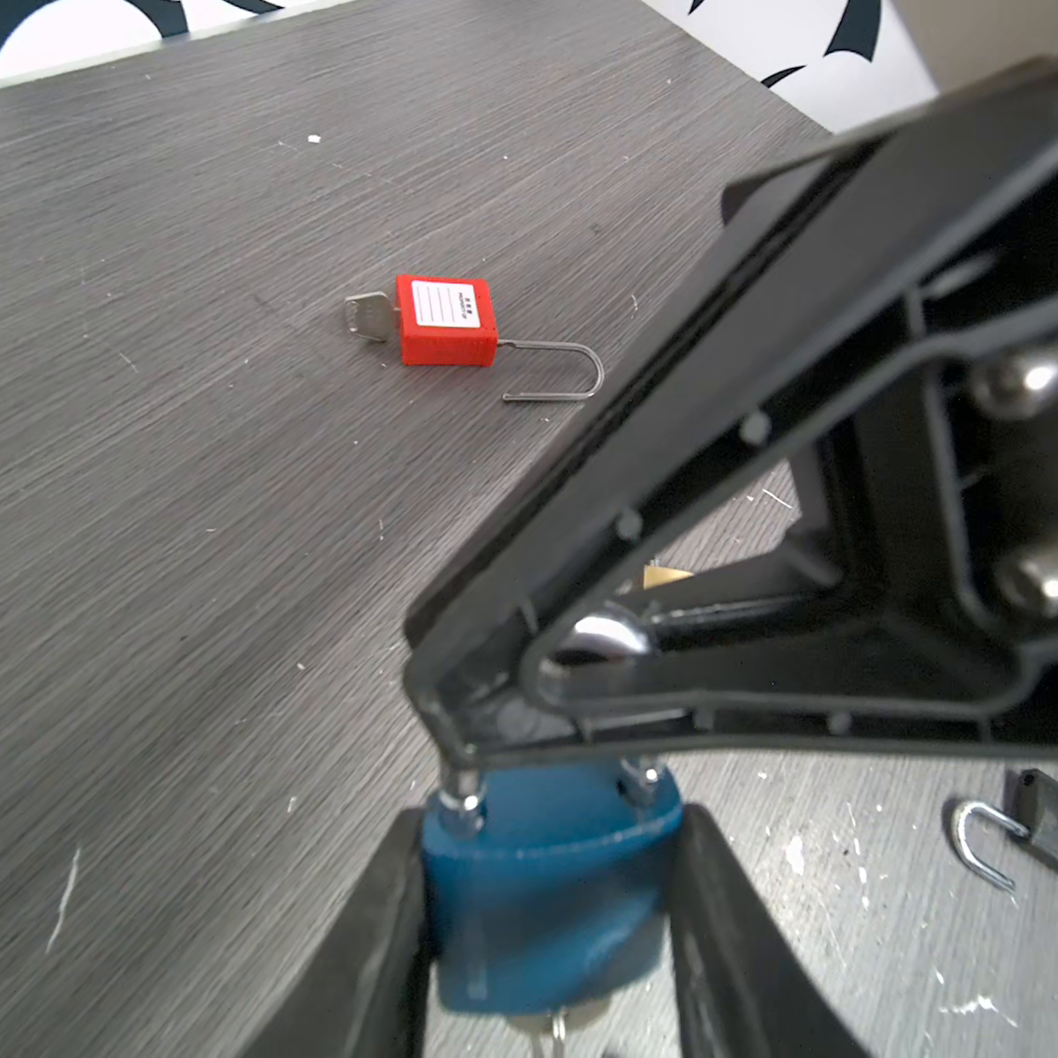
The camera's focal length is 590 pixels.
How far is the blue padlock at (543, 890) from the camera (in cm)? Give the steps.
Actual span ≈ 3.4 cm
Opposite edges: (430, 900), (668, 879)
Span in the image = √((668 − 430)² + (900 − 879)²) = 239 px
Depth = focal length × actual span ÷ span in the image = 590 × 3.4 ÷ 239 = 8.4 cm
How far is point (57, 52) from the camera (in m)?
0.36
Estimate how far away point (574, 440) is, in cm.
7.2
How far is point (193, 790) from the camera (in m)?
0.19
